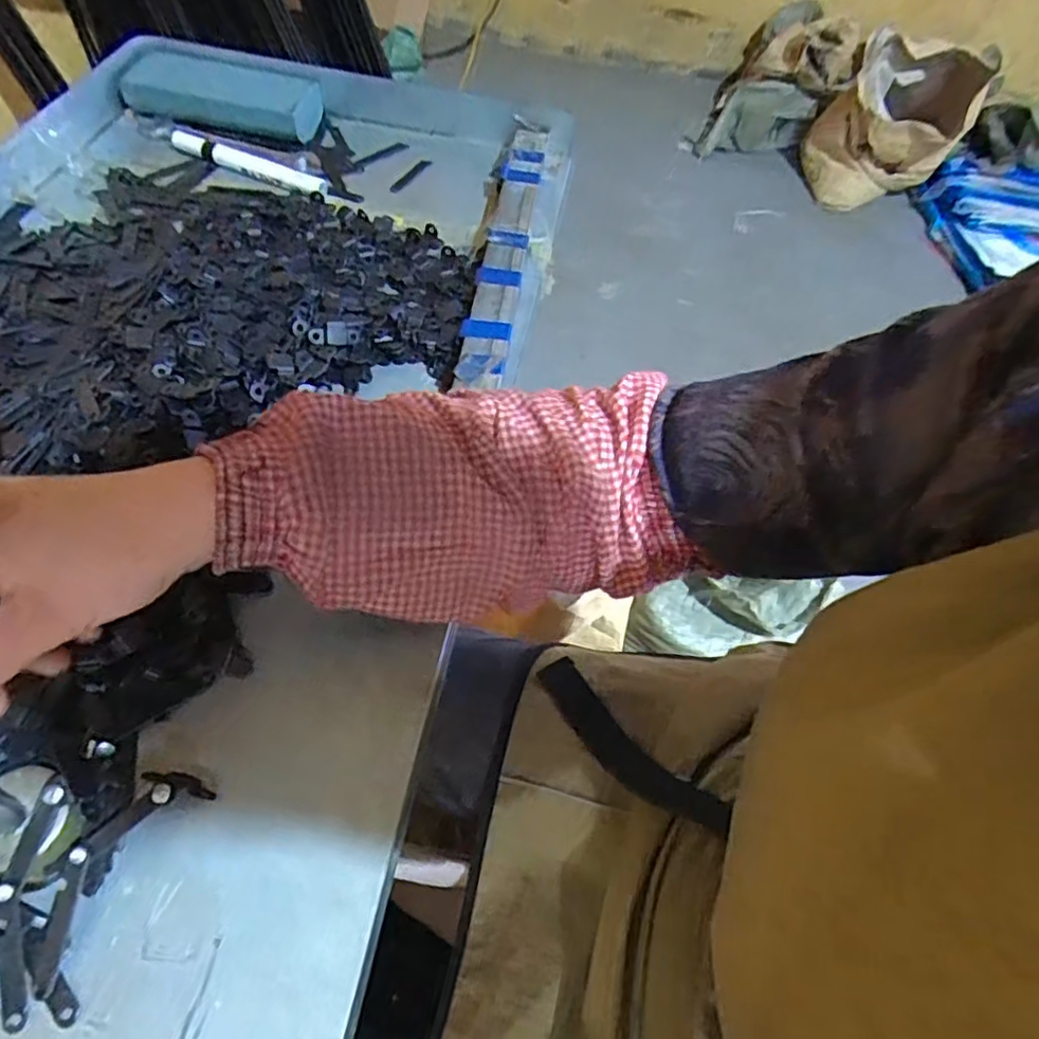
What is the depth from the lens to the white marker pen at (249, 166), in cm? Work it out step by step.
Edges: (169, 134), (327, 193)
True size parallel to the image plane ≈ 13.8 cm
Apparent size = √((327 - 169)² + (193 - 134)²) = 169 px
Focal length ≈ 660 px
Depth = focal length · true size / apparent size = 660 · 13.8 / 169 = 53.9 cm
